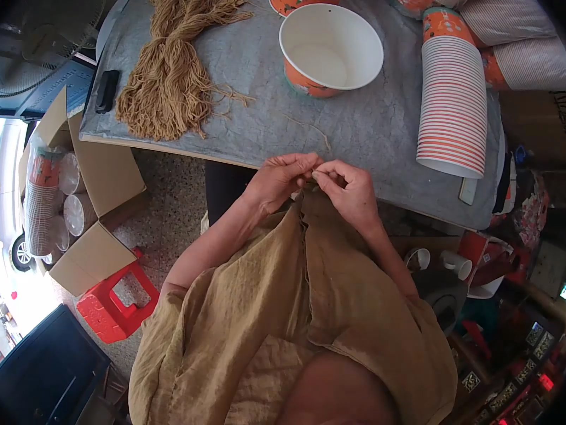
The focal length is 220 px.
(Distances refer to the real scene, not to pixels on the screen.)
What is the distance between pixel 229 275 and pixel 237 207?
129mm

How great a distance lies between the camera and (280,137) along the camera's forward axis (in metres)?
0.406

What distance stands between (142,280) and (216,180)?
0.935 metres

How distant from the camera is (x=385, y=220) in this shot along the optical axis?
120.3cm

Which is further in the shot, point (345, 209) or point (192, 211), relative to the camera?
point (192, 211)

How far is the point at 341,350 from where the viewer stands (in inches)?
6.64

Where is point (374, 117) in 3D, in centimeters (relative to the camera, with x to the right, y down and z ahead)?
(19.9, -20.4, 40.8)

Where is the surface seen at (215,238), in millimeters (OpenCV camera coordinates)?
(-111, 42, 344)

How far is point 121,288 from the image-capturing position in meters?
1.118

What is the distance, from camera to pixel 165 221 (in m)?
1.081

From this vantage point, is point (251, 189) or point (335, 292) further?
point (251, 189)

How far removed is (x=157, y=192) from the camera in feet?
3.452

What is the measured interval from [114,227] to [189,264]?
106.3cm

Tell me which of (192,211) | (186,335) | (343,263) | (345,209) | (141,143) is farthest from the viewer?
(192,211)

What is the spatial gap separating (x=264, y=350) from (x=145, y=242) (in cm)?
122.3

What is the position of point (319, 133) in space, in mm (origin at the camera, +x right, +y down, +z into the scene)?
(72, -155, 408)

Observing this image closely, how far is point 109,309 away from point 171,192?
0.701m

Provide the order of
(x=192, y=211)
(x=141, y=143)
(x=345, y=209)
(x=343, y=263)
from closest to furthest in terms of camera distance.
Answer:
(x=343, y=263), (x=345, y=209), (x=141, y=143), (x=192, y=211)

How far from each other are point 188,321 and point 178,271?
0.148m

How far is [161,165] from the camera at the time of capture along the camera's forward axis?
1011 mm

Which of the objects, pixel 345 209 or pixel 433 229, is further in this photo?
pixel 433 229

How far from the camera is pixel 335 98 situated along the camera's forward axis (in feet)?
1.287

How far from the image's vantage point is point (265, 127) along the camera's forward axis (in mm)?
398
